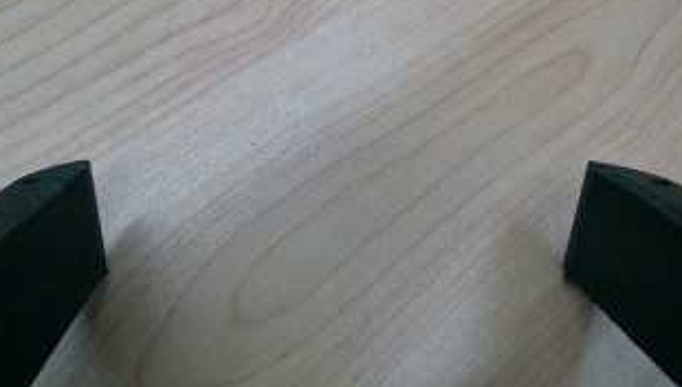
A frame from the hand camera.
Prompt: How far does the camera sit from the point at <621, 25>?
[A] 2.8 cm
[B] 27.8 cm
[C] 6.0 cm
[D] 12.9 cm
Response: D

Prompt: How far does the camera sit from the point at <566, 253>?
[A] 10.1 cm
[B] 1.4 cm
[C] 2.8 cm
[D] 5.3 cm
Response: A

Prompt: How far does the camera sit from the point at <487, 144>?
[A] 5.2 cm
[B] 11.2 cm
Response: B

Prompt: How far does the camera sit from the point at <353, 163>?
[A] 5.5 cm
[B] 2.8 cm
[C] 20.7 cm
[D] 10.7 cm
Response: D

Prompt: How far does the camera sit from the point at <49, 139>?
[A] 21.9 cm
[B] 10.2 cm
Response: B

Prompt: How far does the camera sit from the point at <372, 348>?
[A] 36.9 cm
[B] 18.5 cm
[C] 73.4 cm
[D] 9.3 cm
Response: D

